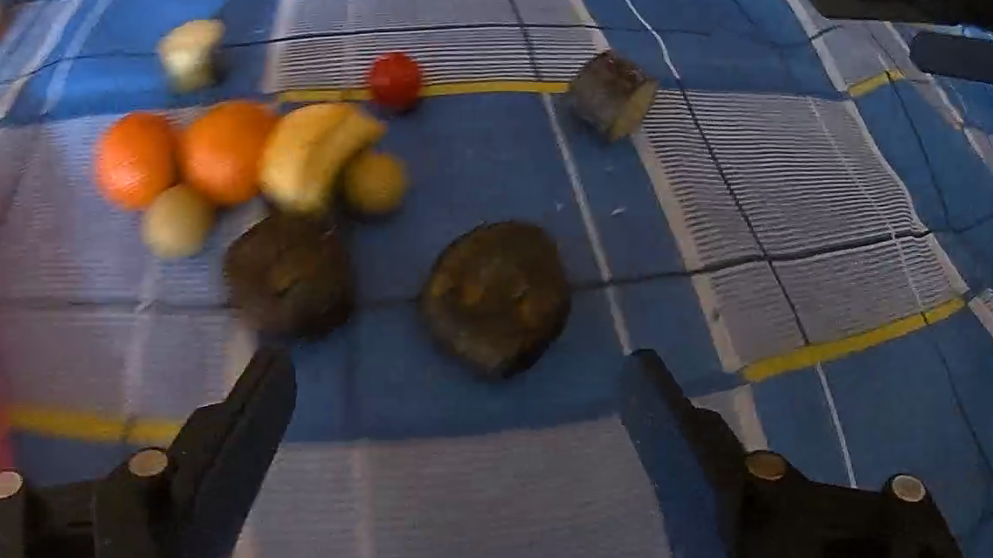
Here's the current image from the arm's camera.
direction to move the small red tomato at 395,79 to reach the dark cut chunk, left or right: right
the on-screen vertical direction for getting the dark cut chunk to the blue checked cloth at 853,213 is down
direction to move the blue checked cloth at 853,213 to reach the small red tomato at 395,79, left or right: left
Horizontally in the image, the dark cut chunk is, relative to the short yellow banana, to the right.
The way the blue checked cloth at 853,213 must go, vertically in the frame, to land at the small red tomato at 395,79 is up.
